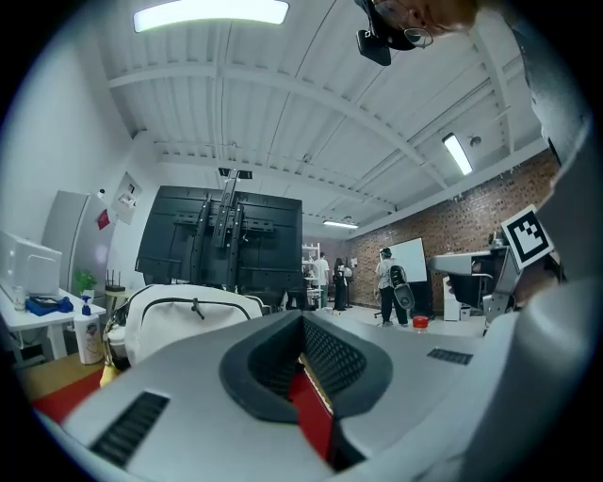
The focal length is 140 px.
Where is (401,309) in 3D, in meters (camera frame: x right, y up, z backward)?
(2.046, -1.449, -2.358)

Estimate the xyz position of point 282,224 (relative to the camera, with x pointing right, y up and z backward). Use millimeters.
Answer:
(-144, 105, -1088)

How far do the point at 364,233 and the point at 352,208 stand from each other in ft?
4.177

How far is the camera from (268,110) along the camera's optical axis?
1440 millimetres

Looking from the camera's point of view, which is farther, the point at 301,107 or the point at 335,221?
the point at 335,221

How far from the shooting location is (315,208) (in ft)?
13.776

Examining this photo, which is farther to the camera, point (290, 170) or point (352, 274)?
point (352, 274)

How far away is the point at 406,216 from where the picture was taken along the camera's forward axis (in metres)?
3.425

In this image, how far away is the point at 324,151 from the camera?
2.129 meters

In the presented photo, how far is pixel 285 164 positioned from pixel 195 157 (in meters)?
1.656

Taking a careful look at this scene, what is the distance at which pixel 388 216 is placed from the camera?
13.035 ft

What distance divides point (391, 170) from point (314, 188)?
166.9 cm

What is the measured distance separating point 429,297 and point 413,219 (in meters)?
2.014

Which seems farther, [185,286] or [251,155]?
[251,155]

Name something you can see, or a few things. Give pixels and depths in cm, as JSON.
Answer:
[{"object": "white backpack", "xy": [188, 316], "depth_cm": 23.3}]

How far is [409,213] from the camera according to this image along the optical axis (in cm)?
335.3

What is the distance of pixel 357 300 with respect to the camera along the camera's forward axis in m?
4.700

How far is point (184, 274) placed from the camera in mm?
752
